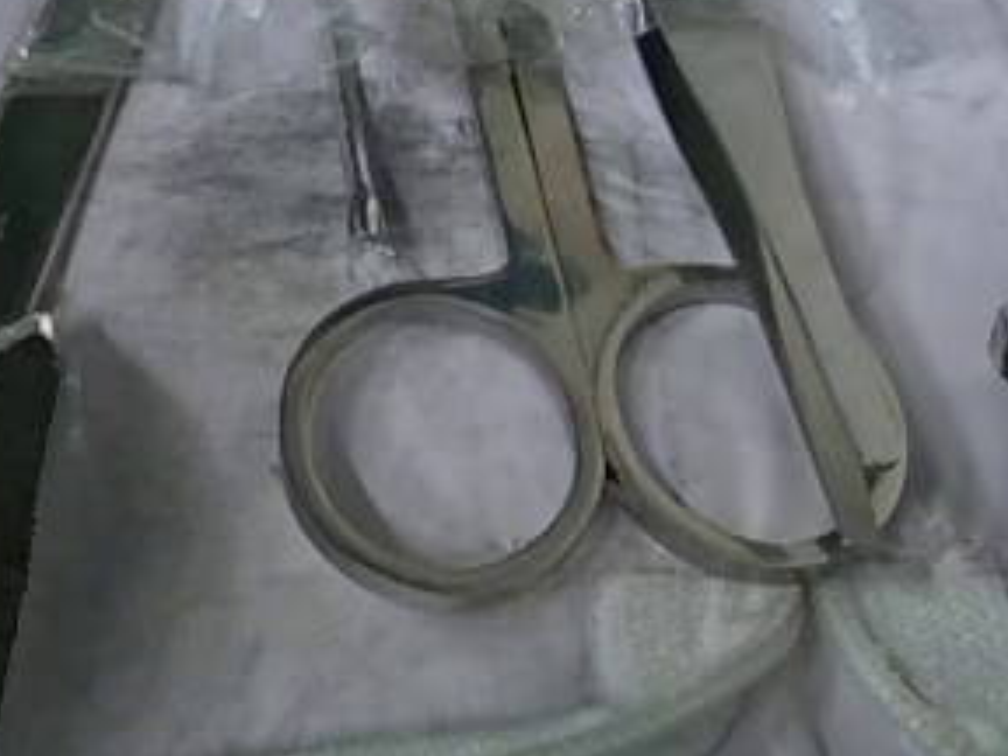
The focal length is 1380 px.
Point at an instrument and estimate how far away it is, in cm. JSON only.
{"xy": [561, 299], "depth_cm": 10.5}
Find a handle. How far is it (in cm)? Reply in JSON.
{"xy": [362, 547], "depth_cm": 9.3}
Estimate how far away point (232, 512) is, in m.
0.096
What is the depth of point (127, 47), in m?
0.122
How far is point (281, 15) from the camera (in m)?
0.124
